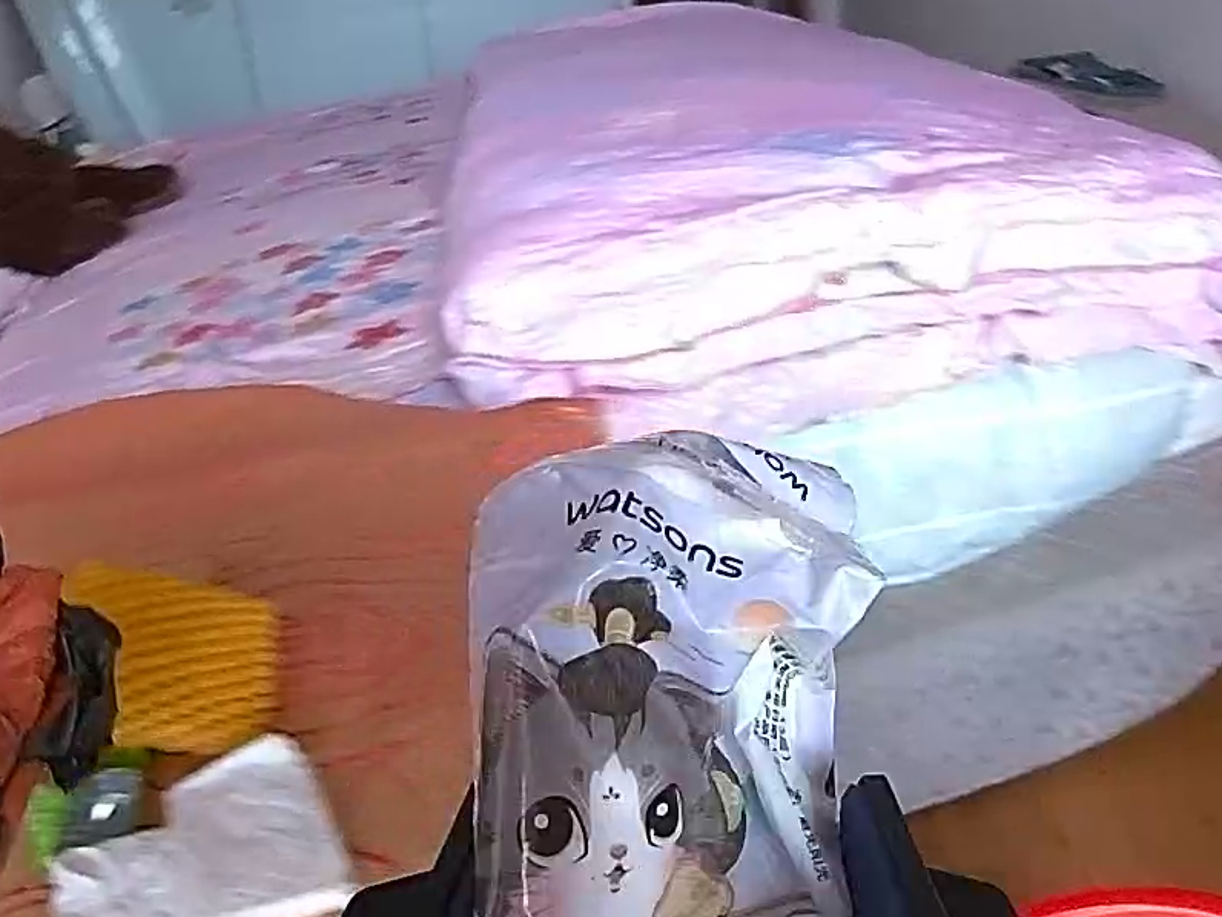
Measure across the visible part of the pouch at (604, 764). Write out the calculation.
Physical span ≈ 4.0 cm
Endpoints: (476, 764), (832, 764)
Span in the image = 832 - 476 = 356 px
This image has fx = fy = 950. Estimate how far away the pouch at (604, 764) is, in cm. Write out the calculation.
Depth = focal length * physical span / span in the image = 950 * 4.0 / 356 = 10.7 cm
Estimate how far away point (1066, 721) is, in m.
0.90
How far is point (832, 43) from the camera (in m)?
1.41
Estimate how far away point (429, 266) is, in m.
0.97
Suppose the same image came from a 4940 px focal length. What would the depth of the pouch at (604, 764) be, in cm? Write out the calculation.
Depth = focal length * physical span / span in the image = 4940 * 4.0 / 356 = 55.5 cm
